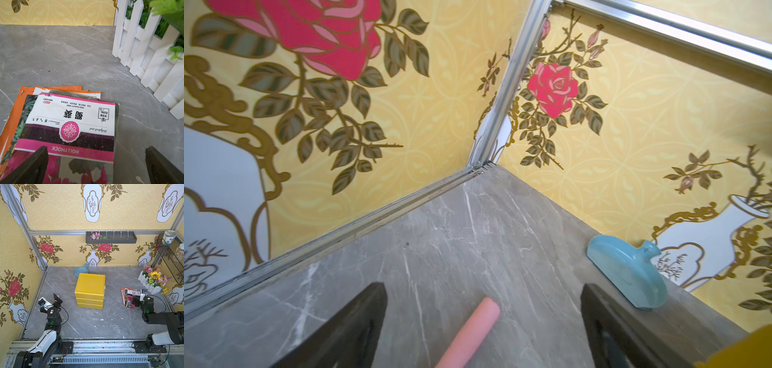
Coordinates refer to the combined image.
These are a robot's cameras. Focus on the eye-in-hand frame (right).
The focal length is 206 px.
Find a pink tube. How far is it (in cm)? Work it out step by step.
Position in the image: (471, 335)
Edge pixels: (459, 330), (480, 344)
Size in pixels = √((480 − 459)² + (344 − 330)²) = 25 px
Actual size ≈ 2.5 cm
Distance = focal length × actual size / size in pixels = 206 × 2.5 / 25 = 20.6 cm
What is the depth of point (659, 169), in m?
0.441
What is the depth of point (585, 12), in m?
0.441
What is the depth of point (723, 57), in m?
0.352
